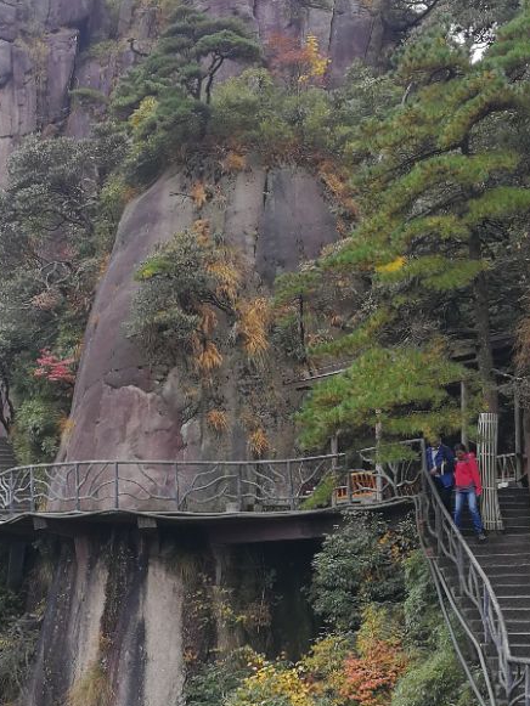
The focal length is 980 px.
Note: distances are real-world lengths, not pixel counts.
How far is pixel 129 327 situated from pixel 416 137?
18.4ft

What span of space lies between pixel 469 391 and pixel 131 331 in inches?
219

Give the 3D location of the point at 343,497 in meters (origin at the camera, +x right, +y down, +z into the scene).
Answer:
(1.18, 2.21, 15.07)

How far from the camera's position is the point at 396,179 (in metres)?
14.1

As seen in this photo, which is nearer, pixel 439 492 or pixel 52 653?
pixel 439 492

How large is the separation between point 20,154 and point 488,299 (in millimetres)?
13505

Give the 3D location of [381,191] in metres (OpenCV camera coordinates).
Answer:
(1.52, -2.13, 14.00)

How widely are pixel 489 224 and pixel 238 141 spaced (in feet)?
21.5

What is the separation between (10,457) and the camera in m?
22.5

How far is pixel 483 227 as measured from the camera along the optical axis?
14259 millimetres

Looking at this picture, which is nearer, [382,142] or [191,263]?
[382,142]

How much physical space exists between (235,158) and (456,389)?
6375 millimetres

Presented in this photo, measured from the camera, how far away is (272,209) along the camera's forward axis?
18.8m

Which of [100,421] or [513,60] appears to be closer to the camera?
[513,60]

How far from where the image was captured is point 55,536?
17.2m

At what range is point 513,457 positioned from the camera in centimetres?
1498

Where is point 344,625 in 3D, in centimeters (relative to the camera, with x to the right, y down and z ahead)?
(110, 374, 1342)

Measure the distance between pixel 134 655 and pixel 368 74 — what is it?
17.0 m

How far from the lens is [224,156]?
1915cm

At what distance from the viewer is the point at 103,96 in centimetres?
3139

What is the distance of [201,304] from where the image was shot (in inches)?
670
